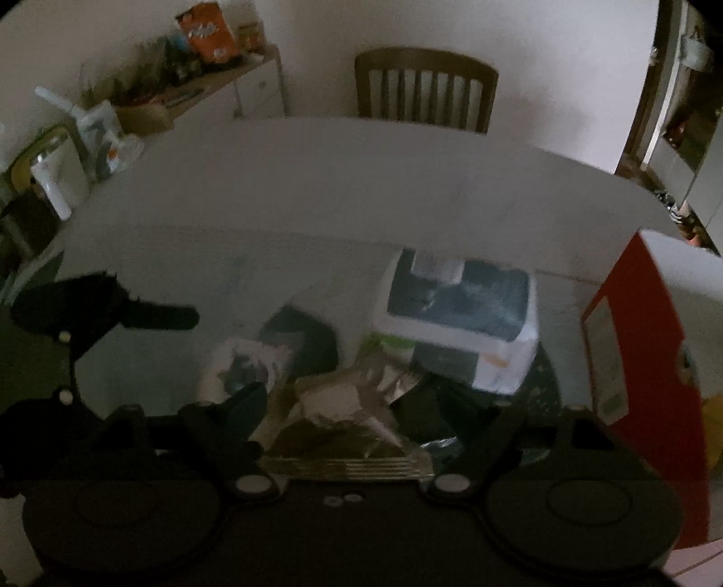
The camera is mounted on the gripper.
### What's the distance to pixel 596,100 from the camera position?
It's roughly 75.8 centimetres from the lens.

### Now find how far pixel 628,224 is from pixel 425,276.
About 36.3 centimetres, straight-line.

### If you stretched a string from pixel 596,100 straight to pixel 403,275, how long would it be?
~117.2 centimetres

